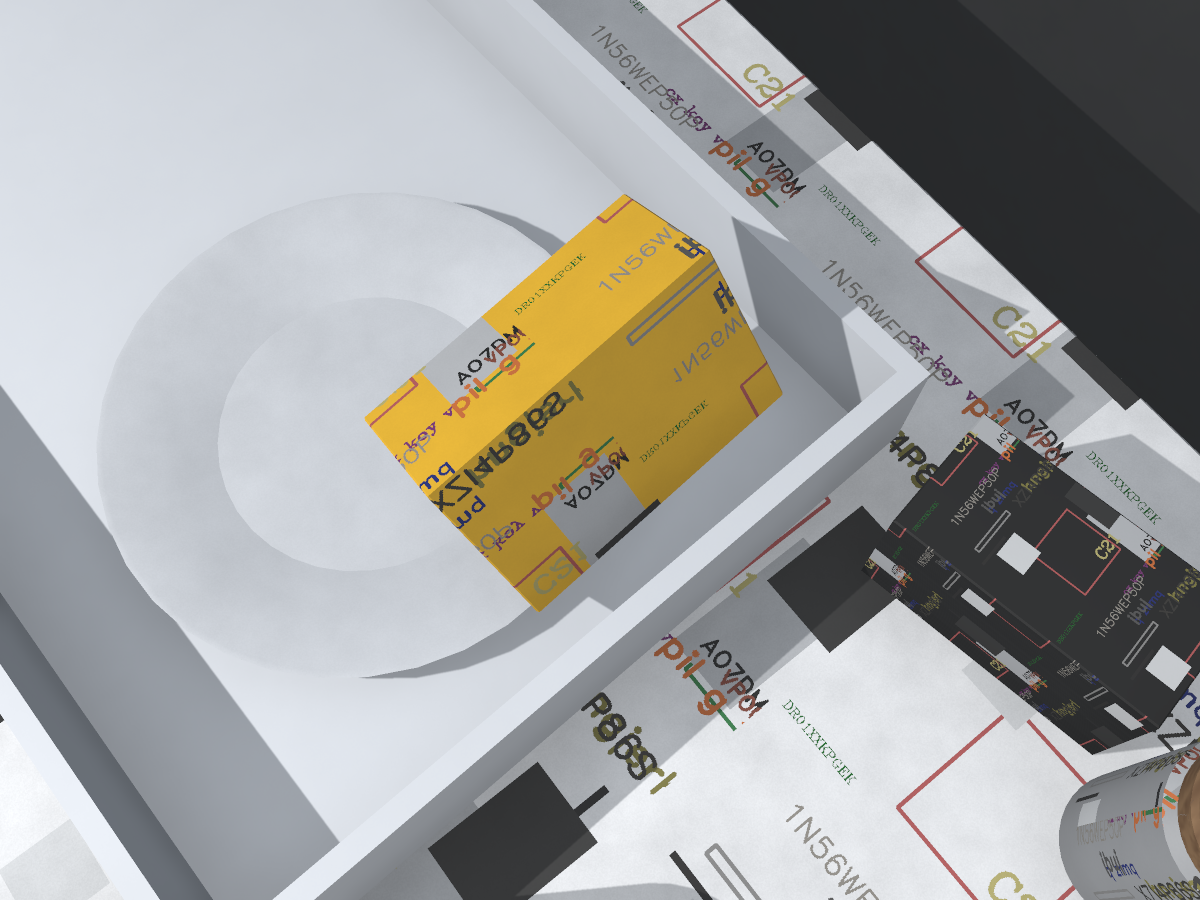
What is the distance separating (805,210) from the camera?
26.72 inches

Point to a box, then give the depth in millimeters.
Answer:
[580, 399], 506 millimeters

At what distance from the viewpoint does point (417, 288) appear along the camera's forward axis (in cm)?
65.5

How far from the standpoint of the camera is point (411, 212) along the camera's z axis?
2.162ft

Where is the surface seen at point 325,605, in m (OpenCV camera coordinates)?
(-0.131, 0.074, 0.588)

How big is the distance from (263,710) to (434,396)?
0.589ft

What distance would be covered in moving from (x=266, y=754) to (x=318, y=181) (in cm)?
31.2

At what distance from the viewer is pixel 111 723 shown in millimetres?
579

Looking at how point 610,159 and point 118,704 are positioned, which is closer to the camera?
point 118,704

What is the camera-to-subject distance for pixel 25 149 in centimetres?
69.9

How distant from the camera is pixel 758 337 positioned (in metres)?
0.65

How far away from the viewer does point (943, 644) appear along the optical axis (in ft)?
1.93

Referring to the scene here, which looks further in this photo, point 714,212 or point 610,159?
point 610,159

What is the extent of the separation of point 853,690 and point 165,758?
0.32m

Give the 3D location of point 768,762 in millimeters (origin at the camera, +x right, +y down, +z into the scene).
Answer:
(78, 144, 570)

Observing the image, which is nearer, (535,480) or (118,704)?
(535,480)

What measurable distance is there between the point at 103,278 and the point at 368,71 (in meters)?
0.19

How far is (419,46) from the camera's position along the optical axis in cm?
72.1
